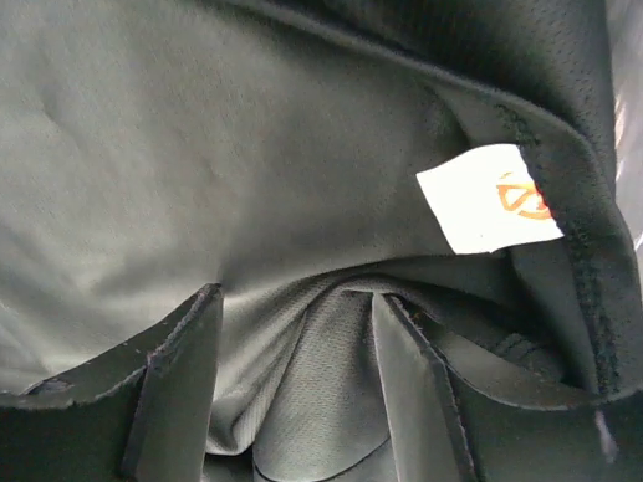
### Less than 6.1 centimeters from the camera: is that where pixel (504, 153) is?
no

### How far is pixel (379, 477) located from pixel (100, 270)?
I get 14.8 centimeters.

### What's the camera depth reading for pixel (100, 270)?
Somewhere near 17.3 centimeters.

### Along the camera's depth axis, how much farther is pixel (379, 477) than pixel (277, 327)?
4.9 centimeters, approximately.

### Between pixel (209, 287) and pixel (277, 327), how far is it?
Straight line: 3.3 centimeters.

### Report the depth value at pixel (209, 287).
Pixel (209, 287) sits about 14.5 centimeters away.

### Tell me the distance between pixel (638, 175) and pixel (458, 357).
That's roughly 6.4 centimeters.

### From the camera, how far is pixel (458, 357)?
Depth: 9.1 centimeters.

